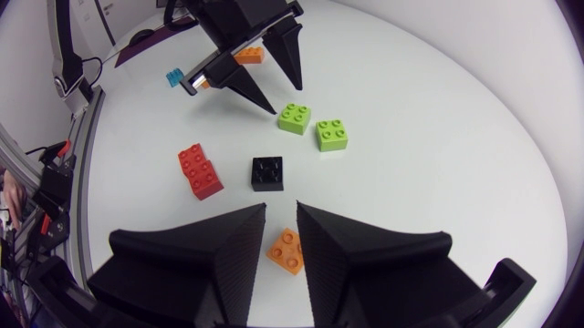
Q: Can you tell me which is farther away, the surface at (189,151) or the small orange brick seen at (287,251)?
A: The surface at (189,151) is further.
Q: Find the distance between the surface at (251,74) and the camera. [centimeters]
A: Depth: 34.9 cm.
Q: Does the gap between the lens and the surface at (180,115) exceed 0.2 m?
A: yes
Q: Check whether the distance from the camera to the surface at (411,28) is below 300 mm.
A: no
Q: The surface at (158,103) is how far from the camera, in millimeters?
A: It's about 328 mm away.
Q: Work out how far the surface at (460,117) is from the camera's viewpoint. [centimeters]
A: Estimated at 26.3 cm.
